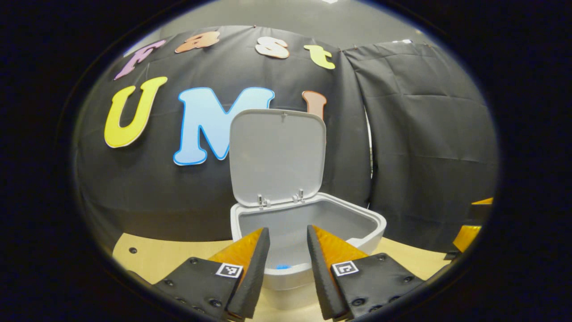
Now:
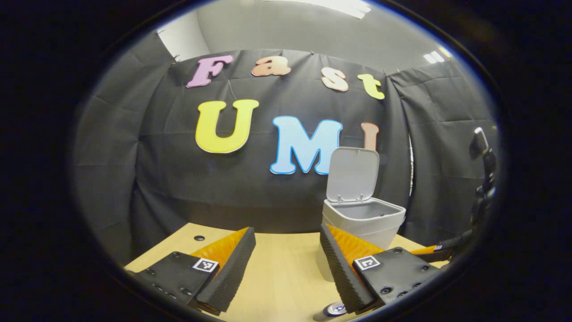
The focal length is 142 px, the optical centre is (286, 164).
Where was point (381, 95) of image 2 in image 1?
[331, 66]
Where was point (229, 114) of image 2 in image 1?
[135, 98]
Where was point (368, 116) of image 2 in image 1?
[312, 85]
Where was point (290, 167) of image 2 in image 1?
[199, 154]
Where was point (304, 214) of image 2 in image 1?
hidden
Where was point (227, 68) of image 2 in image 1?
[155, 52]
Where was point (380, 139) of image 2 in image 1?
[328, 111]
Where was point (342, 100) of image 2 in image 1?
[278, 67]
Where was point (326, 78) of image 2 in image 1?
[261, 45]
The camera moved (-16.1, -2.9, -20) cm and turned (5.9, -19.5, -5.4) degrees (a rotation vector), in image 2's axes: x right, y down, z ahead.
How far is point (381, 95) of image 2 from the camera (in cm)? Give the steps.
Same point in image 1: (331, 66)
Lens distortion: too large to triangulate
Estimated depth ≈ 91.0 cm
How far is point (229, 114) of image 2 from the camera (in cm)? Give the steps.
Same point in image 1: (135, 98)
Lens distortion: too large to triangulate
Estimated depth ≈ 67.9 cm
